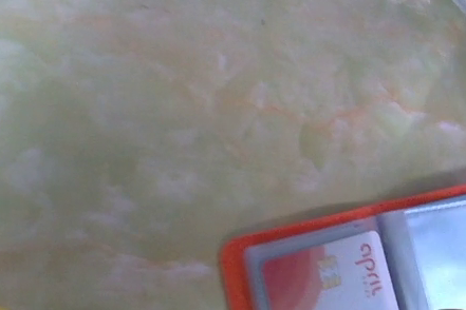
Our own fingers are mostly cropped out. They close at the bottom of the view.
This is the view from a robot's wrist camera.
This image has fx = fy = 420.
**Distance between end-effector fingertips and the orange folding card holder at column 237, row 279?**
Approx. 5.7 cm.

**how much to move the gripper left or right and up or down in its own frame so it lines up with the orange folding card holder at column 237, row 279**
0.6 cm to the right / 3.5 cm down.

